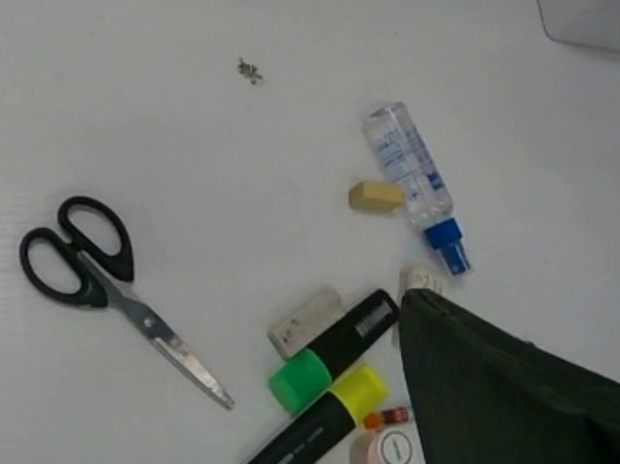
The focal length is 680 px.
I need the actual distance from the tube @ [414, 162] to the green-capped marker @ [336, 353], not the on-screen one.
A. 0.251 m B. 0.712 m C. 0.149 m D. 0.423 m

C.

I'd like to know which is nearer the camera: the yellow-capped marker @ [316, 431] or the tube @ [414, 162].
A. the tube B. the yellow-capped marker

B.

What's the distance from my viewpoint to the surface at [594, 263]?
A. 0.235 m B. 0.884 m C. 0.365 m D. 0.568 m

D.

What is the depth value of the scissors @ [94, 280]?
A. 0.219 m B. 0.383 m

B.

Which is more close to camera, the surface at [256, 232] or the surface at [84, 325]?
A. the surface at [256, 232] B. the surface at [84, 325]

B.

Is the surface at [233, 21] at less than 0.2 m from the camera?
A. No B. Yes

A.

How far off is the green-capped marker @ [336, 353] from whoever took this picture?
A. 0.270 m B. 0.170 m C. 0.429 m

C.

